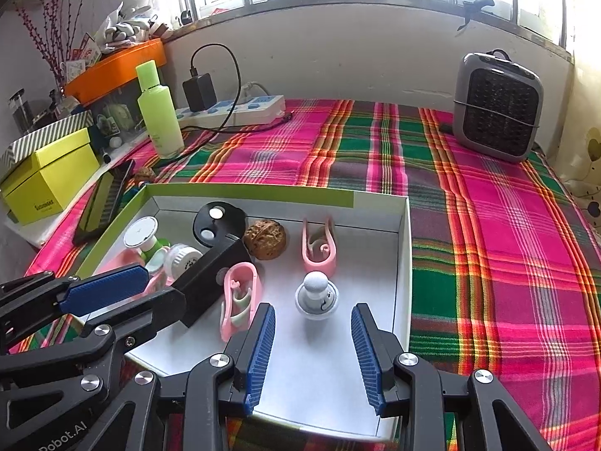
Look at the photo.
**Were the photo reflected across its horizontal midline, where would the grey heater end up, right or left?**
Right

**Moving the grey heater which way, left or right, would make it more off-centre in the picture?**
Right

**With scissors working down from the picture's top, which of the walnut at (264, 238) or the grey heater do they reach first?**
The grey heater

